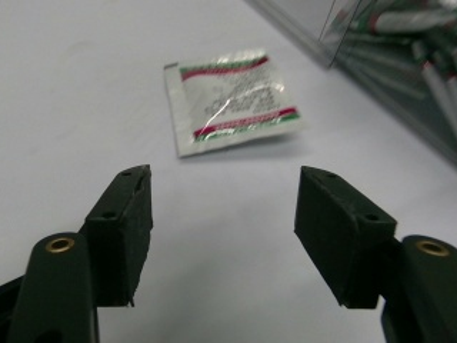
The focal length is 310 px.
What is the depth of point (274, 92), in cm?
18.4
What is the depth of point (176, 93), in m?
0.195
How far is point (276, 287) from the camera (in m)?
0.129
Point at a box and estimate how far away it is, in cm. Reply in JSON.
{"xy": [422, 65], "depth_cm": 17.2}
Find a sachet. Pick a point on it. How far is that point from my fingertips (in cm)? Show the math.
Where the fingertips would meet: at (220, 192), depth ~ 11.4 cm
Sachet: at (232, 100), depth ~ 18.8 cm
Forward = object depth - fingertip depth = 18.8 - 11.4 = 7.4 cm
Right of the fingertips ~ 1.3 cm
Down from the fingertips ~ -5.1 cm
Distance = sqrt(forward**2 + right**2 + down**2) = sqrt(7.4**2 + 1.3**2 + (-5.1)**2) = 9.1 cm
